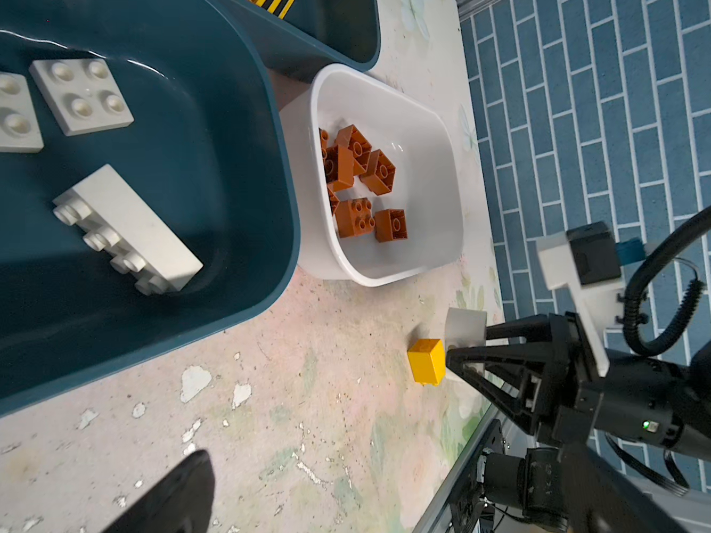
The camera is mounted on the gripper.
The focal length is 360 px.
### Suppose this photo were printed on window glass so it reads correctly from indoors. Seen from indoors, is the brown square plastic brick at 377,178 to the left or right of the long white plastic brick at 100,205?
Right.

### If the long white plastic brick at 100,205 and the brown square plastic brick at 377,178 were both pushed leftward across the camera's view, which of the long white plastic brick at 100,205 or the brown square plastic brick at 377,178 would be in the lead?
The long white plastic brick.

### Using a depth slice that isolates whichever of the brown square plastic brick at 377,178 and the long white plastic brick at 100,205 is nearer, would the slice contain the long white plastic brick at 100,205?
Yes.

